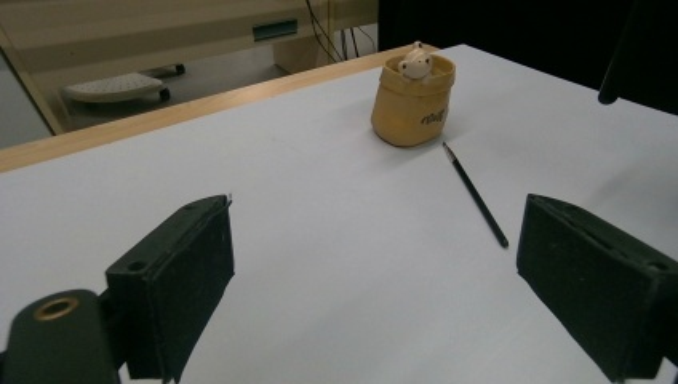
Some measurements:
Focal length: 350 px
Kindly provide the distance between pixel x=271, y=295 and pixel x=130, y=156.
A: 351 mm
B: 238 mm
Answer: B
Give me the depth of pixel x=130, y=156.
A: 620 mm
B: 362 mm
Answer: B
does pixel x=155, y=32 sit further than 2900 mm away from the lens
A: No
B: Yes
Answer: A
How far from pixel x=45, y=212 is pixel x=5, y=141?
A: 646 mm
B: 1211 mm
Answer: B
